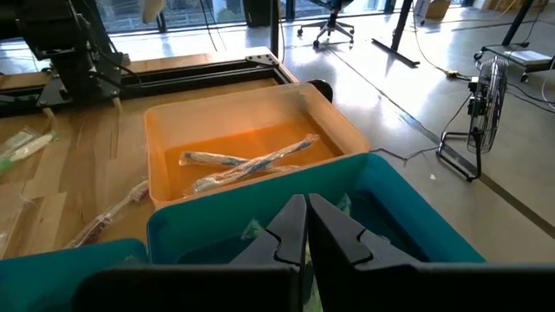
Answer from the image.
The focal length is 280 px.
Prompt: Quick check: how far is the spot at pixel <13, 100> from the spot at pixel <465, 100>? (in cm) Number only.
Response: 267.0

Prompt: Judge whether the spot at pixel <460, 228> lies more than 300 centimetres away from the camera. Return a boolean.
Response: False

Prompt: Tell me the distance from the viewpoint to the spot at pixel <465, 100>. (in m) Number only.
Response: 2.265

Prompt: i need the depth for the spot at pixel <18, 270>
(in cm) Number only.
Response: 21.8

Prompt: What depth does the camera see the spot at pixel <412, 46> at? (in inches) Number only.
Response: 124.7

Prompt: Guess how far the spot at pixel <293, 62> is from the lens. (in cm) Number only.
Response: 276.5

